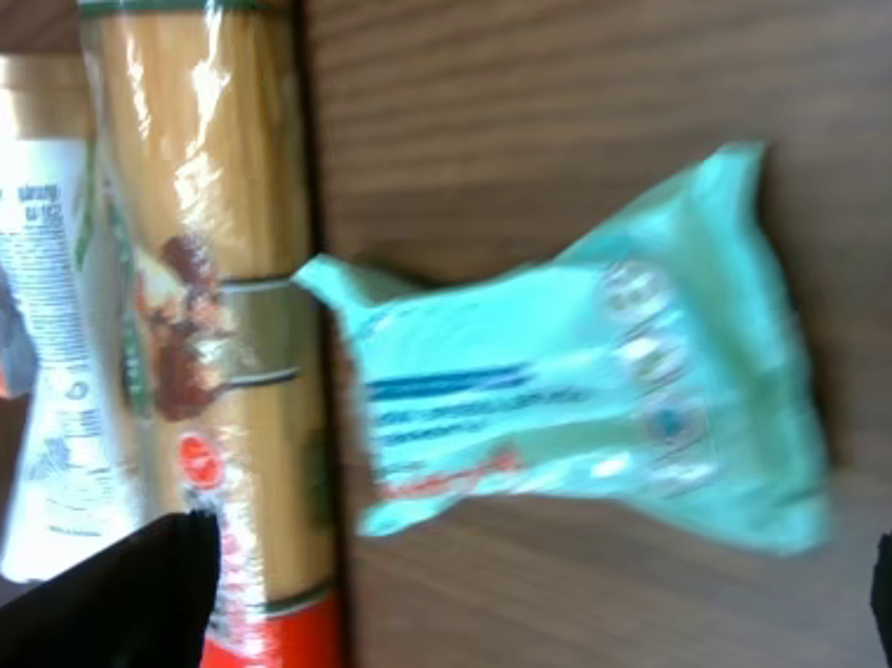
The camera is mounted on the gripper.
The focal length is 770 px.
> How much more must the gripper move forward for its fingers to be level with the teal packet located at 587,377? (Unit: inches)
2.7 in
